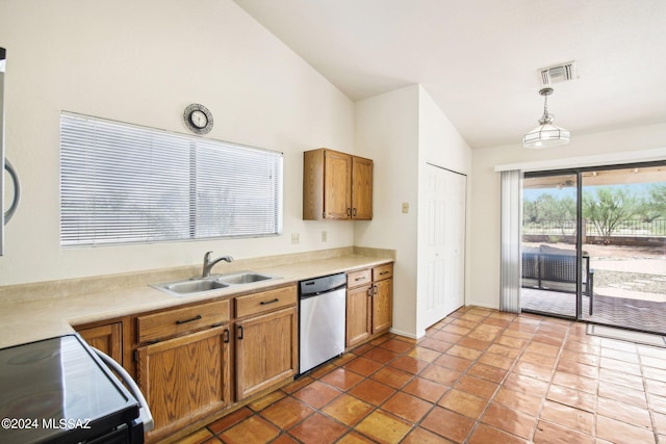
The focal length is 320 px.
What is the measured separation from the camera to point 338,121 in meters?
4.05

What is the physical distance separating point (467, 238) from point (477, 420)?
3.30 m

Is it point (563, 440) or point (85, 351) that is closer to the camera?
point (85, 351)

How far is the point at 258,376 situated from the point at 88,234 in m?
1.56

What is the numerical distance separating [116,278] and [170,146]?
1.07 meters

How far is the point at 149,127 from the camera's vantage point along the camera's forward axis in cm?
243

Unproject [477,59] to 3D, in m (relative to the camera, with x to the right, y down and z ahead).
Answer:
(1.37, -1.54, 3.06)

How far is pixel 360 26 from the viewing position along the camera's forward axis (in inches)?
115

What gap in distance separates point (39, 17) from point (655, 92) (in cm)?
517

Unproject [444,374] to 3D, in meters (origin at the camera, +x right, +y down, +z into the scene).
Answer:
(1.00, 1.37, 2.89)

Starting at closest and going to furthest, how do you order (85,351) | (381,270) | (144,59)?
(85,351) < (144,59) < (381,270)

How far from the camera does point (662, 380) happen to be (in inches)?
111

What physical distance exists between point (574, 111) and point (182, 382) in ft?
15.4

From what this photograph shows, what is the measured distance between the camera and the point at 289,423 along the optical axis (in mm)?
2213

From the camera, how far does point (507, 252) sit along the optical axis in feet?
15.5

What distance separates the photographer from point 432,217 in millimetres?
4055

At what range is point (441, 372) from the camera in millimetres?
2932

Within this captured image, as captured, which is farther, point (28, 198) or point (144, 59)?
point (144, 59)

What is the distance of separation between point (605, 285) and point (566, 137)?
8.84 ft

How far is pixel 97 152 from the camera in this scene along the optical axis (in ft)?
7.24

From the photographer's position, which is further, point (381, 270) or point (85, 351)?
point (381, 270)

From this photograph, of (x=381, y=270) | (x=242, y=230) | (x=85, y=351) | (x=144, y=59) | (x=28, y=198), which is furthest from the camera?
(x=381, y=270)

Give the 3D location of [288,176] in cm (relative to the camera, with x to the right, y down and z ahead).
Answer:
(-48, -49, 347)
